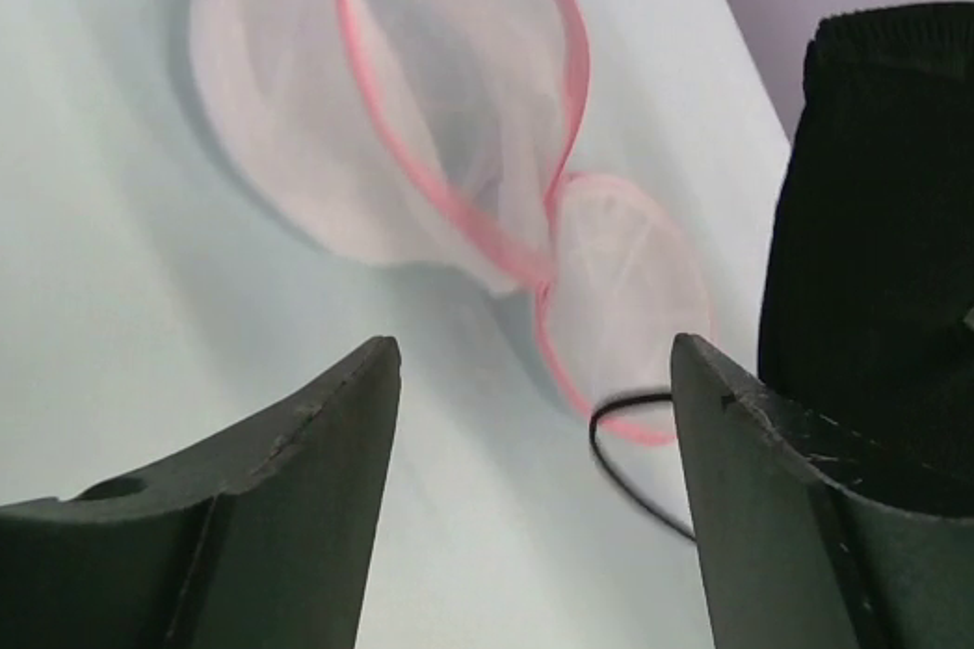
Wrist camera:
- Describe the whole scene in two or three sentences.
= Two dark gripper fingers reach over a pale, smooth surface where a sheer, whitish-pink item with pink edging lies, pinched between a larger and a smaller lobe. A thin black cord curves beside the right finger, and a black fabric-like item with a ribbed edge fills the right side of the view. A purplish-grey area shows beyond the surface's edge at the top right.
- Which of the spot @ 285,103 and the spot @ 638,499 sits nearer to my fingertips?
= spot @ 285,103
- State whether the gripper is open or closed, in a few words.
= The gripper is open.
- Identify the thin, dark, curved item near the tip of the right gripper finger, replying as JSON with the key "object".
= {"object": "black cord or cable"}
